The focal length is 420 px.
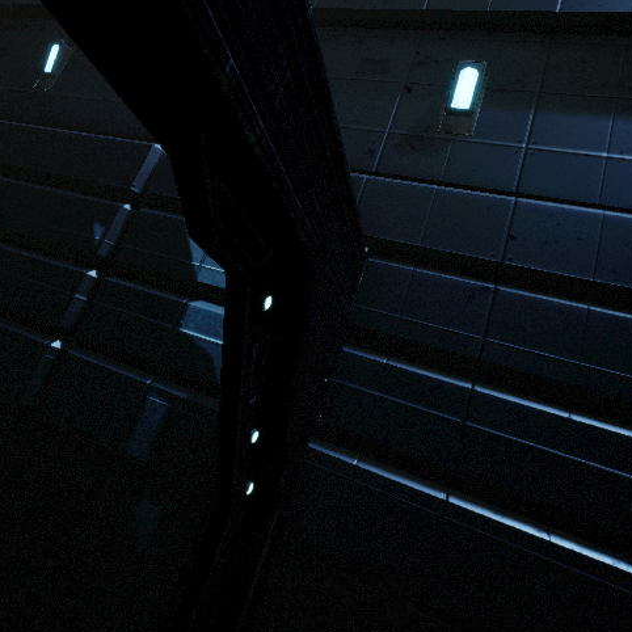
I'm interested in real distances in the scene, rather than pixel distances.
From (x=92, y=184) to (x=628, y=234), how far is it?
20.0ft

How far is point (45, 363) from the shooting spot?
4.75 metres

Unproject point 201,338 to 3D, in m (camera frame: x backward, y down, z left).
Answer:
(-4.37, 0.24, 1.21)

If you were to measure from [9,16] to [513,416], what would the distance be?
10.6 meters

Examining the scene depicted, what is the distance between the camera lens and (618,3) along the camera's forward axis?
4.50 m

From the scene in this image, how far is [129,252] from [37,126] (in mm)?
3138

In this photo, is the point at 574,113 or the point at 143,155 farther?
the point at 143,155

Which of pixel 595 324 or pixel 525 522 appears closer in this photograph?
pixel 525 522

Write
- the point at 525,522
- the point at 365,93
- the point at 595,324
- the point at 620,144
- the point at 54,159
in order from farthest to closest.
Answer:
the point at 54,159, the point at 365,93, the point at 620,144, the point at 595,324, the point at 525,522

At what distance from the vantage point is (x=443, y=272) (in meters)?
4.11

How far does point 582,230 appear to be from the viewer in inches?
152

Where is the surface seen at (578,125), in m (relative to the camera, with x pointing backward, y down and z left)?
(-4.41, -2.02, -2.77)

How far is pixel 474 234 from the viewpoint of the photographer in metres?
4.08

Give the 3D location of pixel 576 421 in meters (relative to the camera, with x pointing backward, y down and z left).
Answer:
(-3.45, 0.83, -2.05)

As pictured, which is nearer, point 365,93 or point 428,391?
point 428,391

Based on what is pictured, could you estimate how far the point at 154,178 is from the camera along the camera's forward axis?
5.44 m

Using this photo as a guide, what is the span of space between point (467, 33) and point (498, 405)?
452cm

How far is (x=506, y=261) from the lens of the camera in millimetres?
3935

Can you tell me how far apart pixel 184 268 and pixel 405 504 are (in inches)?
128

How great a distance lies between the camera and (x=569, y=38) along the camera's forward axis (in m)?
4.74

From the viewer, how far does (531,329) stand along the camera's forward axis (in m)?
3.72

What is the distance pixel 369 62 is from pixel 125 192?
3588 mm

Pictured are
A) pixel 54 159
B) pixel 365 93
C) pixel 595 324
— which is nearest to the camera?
pixel 595 324
